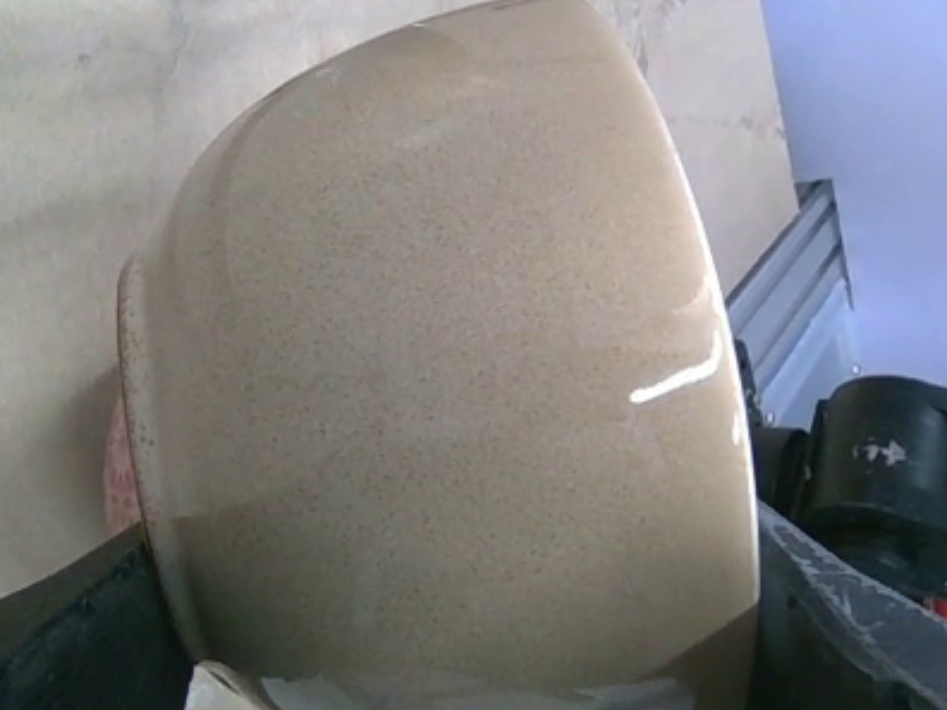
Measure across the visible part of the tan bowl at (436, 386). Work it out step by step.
Actual span ≈ 6.3 cm
Edges: (136, 464), (732, 363)
Span in pixels = √((732 − 136)² + (464 − 363)²) = 604 px
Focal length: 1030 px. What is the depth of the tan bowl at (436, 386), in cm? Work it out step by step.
Depth = focal length × actual span / span in pixels = 1030 × 6.3 / 604 = 10.7 cm
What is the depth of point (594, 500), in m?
0.10
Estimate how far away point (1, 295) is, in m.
0.24
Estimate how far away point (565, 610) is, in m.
0.10
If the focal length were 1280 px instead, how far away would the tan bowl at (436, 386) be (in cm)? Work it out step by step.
Depth = focal length × actual span / span in pixels = 1280 × 6.3 / 604 = 13.4 cm
